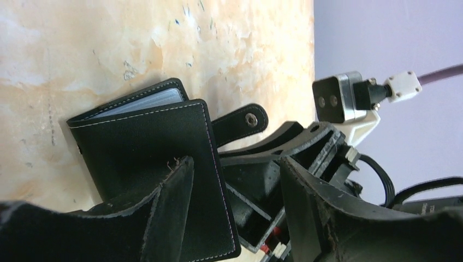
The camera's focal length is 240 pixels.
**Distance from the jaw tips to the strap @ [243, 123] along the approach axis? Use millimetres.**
31

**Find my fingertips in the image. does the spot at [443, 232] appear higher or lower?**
lower

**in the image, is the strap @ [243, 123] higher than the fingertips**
yes

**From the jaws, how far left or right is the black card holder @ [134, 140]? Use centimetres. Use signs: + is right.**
-6

